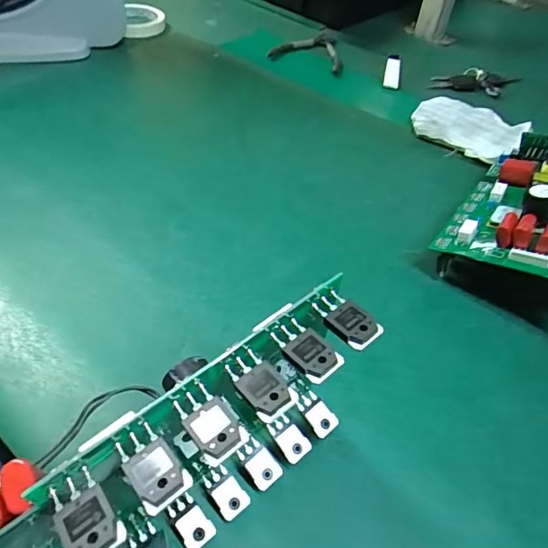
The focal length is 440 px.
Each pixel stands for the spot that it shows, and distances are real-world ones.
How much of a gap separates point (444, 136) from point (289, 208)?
0.239 meters

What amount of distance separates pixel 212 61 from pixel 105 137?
21.8 centimetres

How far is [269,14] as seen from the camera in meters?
0.796

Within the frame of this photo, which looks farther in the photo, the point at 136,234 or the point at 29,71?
the point at 29,71

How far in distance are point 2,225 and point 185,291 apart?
0.601ft

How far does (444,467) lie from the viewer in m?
0.281

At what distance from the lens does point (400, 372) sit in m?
0.324

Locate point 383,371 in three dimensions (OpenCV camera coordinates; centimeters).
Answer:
(8.0, 7.1, 32.4)

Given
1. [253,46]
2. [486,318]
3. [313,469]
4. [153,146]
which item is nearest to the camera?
[313,469]

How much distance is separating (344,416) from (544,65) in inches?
28.21

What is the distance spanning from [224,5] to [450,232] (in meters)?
0.667

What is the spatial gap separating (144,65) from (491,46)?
0.618 metres

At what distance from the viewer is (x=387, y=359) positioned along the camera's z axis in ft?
1.082

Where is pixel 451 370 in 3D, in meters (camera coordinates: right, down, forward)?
(0.132, 0.071, 0.328)

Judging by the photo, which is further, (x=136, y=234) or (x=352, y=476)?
(x=136, y=234)

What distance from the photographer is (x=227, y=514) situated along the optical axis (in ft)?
0.784

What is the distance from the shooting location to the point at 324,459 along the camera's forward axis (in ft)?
0.898

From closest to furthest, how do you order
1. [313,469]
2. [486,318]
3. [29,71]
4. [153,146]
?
[313,469]
[486,318]
[153,146]
[29,71]

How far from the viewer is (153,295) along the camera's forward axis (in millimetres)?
348

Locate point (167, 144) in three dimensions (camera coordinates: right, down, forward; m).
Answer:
(-0.124, -0.150, 0.513)

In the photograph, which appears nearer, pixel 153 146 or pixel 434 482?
pixel 434 482

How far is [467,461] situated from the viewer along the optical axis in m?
0.284

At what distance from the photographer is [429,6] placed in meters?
0.768
